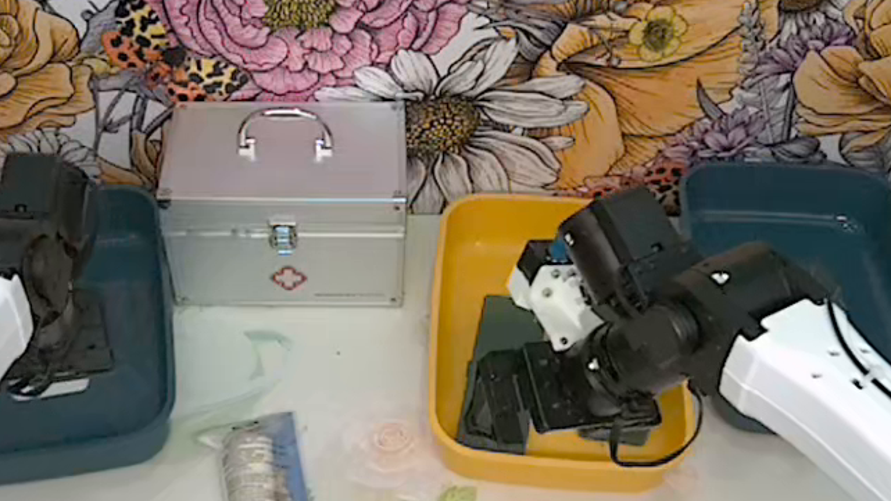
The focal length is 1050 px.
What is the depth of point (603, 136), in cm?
118.4
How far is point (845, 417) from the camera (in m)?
0.528
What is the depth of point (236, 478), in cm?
98.5
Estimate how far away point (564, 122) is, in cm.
117.6
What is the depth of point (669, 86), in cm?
113.1
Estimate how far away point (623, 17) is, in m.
1.070
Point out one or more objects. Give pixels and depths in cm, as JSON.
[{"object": "yellow storage tray", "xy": [467, 258], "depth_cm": 118.1}, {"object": "small clear packet", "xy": [265, 487], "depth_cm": 98.4}]
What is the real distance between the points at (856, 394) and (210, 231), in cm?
70.5
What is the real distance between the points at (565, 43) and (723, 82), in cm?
18.5
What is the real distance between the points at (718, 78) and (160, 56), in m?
0.593
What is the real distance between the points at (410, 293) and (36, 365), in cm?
50.2
